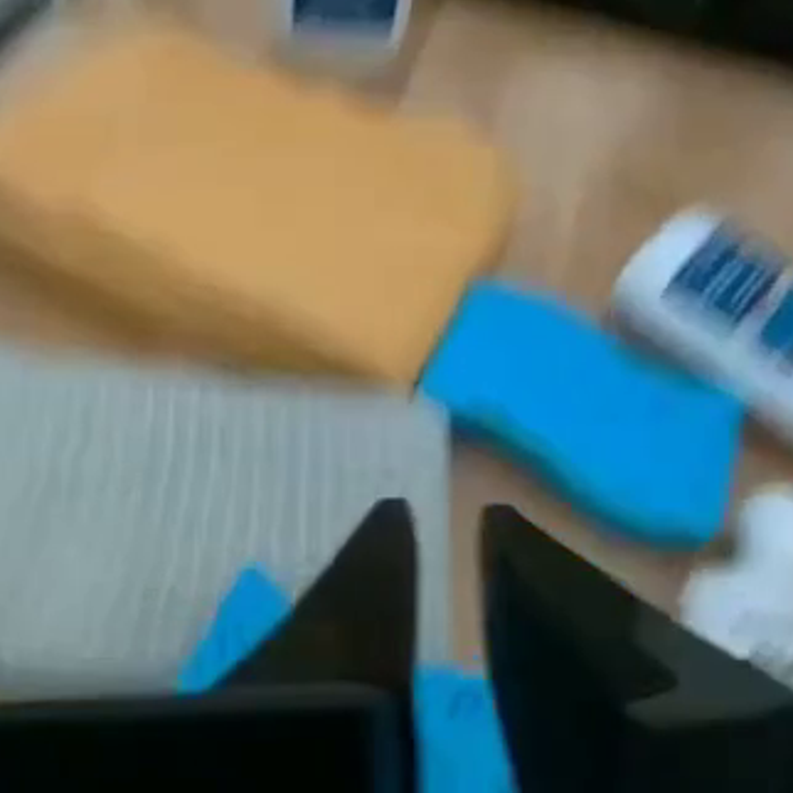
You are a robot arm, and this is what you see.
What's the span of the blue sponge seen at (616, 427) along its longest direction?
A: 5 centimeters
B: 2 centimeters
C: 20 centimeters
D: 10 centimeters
D
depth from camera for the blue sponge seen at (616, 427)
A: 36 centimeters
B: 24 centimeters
B
